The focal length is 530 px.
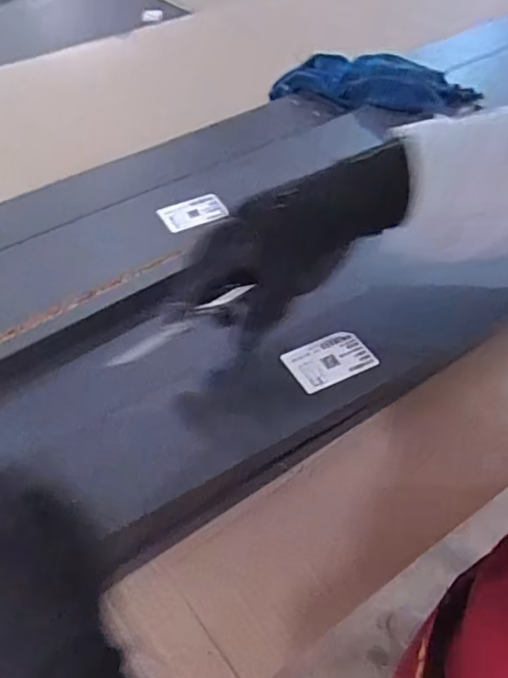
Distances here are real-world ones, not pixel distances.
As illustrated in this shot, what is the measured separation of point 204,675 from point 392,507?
172mm

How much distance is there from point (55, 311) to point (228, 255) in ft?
0.58

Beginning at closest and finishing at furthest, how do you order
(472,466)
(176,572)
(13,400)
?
1. (176,572)
2. (13,400)
3. (472,466)

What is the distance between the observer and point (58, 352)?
0.39 metres

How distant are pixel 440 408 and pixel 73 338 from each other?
11.50 inches

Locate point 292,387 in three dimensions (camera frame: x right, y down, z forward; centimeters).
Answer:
(2.5, 3.8, 37.1)

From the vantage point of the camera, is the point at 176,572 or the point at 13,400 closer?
the point at 176,572

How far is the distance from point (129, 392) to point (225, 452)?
0.08 meters

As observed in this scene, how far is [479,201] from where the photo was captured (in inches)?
13.19

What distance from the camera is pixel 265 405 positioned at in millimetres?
362

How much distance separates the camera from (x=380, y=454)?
1.312 ft

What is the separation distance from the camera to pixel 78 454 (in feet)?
1.08

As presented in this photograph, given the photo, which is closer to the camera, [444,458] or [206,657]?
[206,657]

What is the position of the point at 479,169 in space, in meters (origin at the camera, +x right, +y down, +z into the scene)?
(0.127, -0.092, 0.332)

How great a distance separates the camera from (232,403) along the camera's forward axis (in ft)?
1.19

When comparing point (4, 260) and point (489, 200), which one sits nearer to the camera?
point (489, 200)

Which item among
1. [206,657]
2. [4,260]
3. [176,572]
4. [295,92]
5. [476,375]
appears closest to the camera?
[206,657]

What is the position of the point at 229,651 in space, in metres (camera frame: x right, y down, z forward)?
(-0.015, 0.195, 0.303)

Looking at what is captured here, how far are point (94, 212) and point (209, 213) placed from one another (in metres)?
0.13

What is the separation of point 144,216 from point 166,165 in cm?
6.4

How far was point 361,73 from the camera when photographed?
26.95 inches

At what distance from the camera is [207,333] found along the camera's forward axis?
0.37 meters

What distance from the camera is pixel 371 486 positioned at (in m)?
0.38
